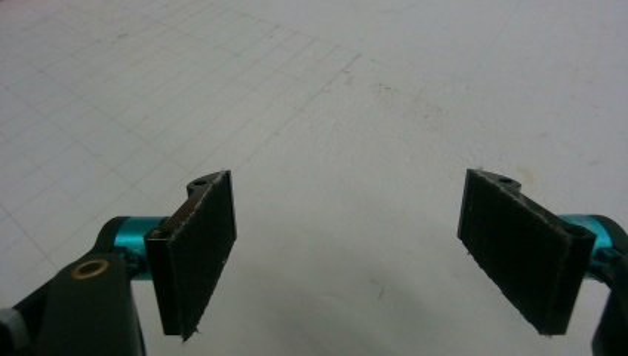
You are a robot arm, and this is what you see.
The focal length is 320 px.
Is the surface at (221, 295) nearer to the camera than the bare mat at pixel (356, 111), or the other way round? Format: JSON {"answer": "surface at (221, 295)"}
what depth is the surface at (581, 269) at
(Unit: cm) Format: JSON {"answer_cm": 6.5}
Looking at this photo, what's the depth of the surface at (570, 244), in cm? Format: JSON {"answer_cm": 6.3}
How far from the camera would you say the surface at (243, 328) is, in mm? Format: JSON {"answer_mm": 124}
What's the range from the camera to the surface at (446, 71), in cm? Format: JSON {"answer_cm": 21.4}
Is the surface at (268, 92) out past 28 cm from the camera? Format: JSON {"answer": false}
